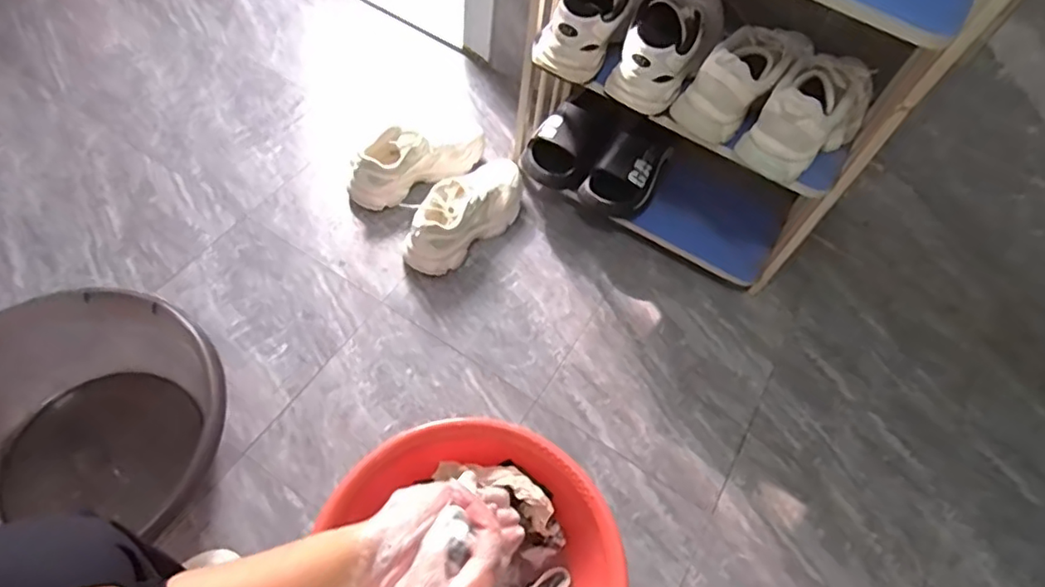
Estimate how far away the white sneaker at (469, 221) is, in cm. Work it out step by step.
Opposite edges: (403, 259), (519, 169)
True span across the view ≈ 25.8 cm
Span in the image = sqrt((519 - 403)^2 + (259 - 169)^2) = 147 px
Focal length ≈ 590 px
Distance from the camera = focal length * true span / span in the image = 590 * 25.8 / 147 = 103.6 cm
